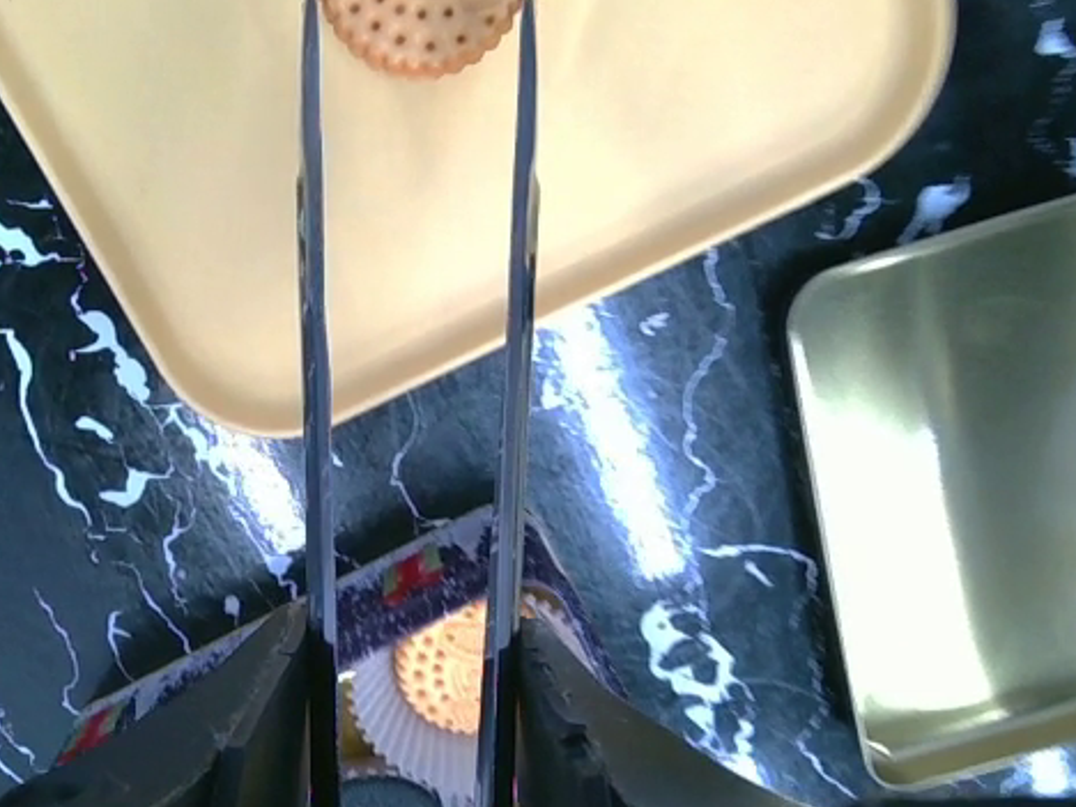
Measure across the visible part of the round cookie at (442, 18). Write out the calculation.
True size ≈ 4.6 cm
Endpoints: (325, 18), (516, 18)
Apparent size = 516 - 325 = 191 px
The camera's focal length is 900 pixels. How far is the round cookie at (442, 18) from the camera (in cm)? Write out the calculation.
Distance from the camera = focal length · true size / apparent size = 900 · 4.6 / 191 = 21.7 cm
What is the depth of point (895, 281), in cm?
25.5
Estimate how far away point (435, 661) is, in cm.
27.5
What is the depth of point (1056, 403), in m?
0.269
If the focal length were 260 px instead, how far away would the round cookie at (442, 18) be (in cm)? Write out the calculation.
Distance from the camera = focal length · true size / apparent size = 260 · 4.6 / 191 = 6.3 cm
